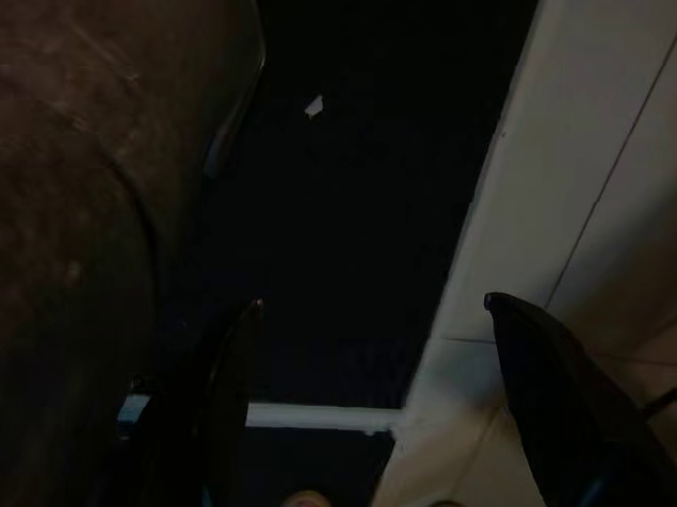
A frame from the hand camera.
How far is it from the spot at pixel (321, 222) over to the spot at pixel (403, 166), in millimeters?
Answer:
Approximately 121 mm
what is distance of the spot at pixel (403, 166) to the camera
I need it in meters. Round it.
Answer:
Approximately 0.53 m
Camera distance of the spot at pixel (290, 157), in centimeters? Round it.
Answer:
Approximately 50 cm
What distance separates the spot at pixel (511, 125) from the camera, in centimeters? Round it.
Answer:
Approximately 57 cm
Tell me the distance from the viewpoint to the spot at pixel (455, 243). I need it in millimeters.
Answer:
Approximately 584 mm
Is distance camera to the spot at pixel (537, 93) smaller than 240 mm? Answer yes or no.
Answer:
No
